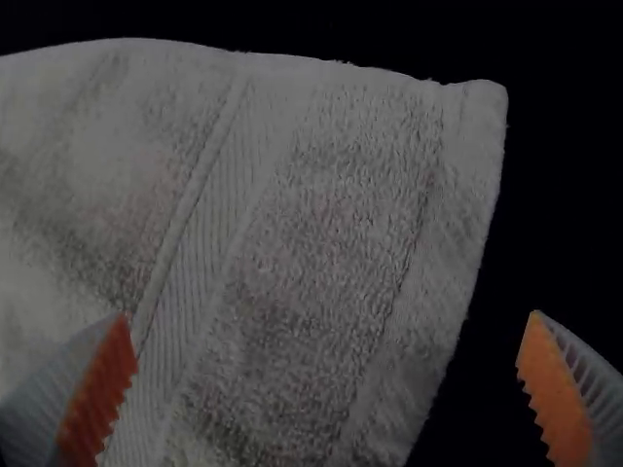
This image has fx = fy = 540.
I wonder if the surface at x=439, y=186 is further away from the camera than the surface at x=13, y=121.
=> nope
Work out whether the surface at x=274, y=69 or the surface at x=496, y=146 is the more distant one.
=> the surface at x=274, y=69
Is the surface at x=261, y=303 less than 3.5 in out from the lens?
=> nope
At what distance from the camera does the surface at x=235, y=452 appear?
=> about 5.3 in
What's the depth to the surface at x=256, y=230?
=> about 6.0 in
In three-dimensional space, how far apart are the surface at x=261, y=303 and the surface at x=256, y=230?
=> about 0.8 in
